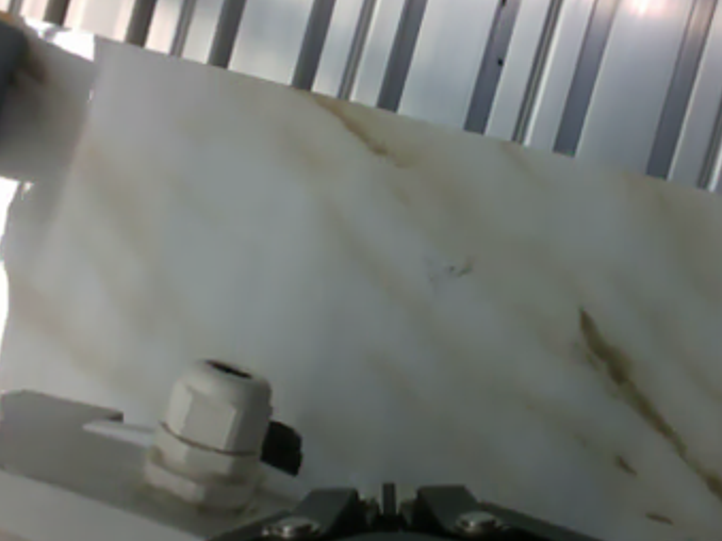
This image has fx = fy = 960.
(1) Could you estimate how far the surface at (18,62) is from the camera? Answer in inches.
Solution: 17.7 in.
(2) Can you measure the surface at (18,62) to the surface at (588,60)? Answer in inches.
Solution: 10.2 in.
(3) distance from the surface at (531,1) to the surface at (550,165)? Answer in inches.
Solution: 2.9 in.
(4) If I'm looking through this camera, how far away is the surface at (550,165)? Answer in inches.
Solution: 16.1 in.
